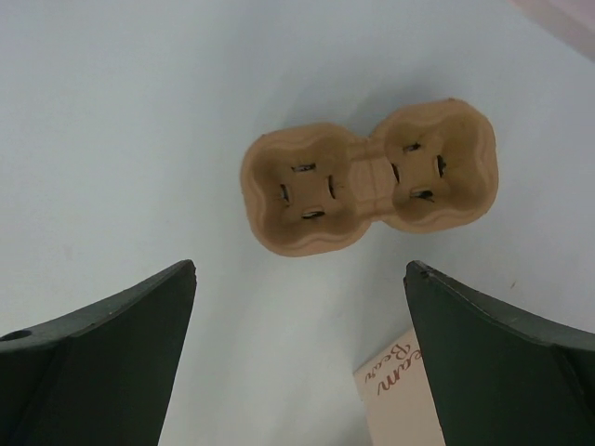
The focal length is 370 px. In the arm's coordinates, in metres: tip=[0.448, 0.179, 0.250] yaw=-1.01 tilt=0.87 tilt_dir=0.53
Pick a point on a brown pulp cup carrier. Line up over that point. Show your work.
Brown pulp cup carrier: pixel (319, 181)
Going straight down, the gripper lands at: (295, 242)
Error right in the image ≈ 0.022 m
Error up in the image ≈ 0.054 m
Image right, in the arm's axes = (cos(yaw), sin(yaw)) = (cos(-1.01), sin(-1.01)) = (0.532, -0.847)
Image up, in the arm's axes = (-sin(yaw), cos(yaw)) = (0.847, 0.532)
Move = error right * image right + error up * image up = 0.022 * (0.532, -0.847) + 0.054 * (0.847, 0.532) = (0.057, 0.010) m
Target = tip + move = (0.448, 0.179) + (0.057, 0.010) = (0.505, 0.189) m
Length of the move = sqrt(0.057^2 + 0.010^2) = 0.058 m
Lined up already (within 0.02 m)? 0.058 >= 0.02, so no
